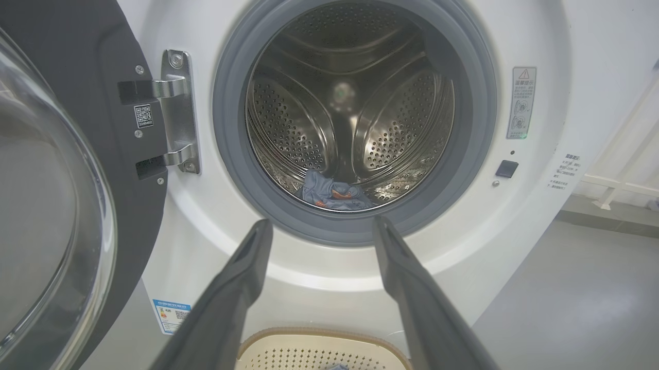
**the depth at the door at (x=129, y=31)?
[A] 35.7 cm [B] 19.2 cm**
B

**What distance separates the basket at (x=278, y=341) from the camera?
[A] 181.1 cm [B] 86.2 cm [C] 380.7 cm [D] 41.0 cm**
D

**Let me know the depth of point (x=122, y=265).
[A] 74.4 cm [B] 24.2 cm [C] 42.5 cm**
B

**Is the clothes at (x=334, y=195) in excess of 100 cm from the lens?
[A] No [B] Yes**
A

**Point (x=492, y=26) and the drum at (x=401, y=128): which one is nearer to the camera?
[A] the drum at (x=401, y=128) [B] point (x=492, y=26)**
B

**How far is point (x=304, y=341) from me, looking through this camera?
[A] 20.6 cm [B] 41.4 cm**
B

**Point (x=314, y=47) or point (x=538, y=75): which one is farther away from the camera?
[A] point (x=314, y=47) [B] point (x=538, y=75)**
A

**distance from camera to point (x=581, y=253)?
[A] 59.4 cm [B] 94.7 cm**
B

